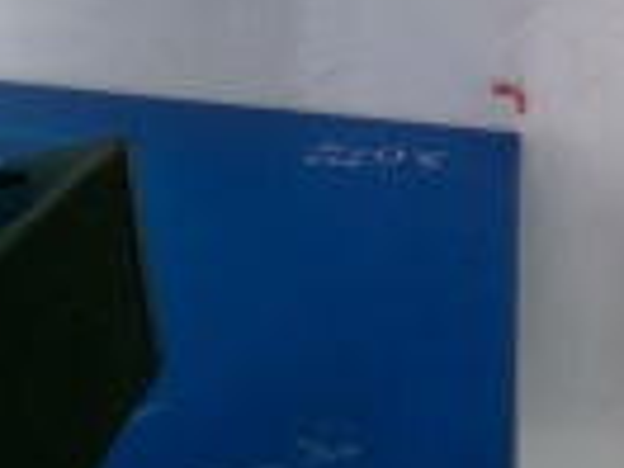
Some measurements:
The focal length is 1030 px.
Which one is more distant from the lens: pixel (399, 385) or pixel (546, 158)?
pixel (546, 158)

Which one is more distant from the lens: pixel (579, 26) or pixel (437, 361)?
pixel (579, 26)

Which one is more distant from the lens: pixel (200, 44) or pixel (148, 432)?
pixel (200, 44)

Tell me the distance from the camera to pixel (68, 16). (Unit: inches)
11.3

